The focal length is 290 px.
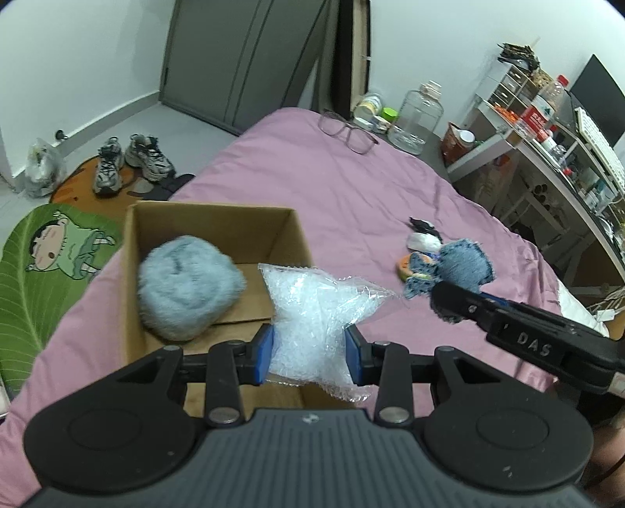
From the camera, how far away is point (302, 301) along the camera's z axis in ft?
0.48

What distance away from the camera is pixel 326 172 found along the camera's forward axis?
1.584 ft

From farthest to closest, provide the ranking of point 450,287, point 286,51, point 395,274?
point 286,51 > point 395,274 > point 450,287

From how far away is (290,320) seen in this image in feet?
0.47

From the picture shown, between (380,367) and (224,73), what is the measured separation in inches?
55.16

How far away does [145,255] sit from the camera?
0.814 feet

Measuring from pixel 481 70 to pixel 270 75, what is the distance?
85.4 cm

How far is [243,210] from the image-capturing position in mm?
253

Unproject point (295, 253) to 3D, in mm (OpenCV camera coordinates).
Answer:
(-12, -6, 265)

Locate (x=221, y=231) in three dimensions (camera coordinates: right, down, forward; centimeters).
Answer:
(-8.2, -2.7, 26.5)

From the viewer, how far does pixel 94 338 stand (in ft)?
0.70

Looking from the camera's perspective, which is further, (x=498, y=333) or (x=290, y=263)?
(x=290, y=263)

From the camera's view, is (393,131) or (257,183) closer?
(257,183)

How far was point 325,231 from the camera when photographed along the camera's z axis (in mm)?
407

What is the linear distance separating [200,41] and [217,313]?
1.38 metres

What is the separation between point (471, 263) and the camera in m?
0.18

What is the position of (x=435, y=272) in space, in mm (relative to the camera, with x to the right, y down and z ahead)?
(92, 8, 198)

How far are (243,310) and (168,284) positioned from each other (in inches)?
3.79

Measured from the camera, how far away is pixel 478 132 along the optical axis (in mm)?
834

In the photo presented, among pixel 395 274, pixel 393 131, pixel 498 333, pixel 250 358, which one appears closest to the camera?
pixel 250 358

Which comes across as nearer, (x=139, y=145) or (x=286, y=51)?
(x=139, y=145)

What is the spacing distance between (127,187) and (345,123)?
79.2cm

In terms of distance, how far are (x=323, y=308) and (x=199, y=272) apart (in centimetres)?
12.5
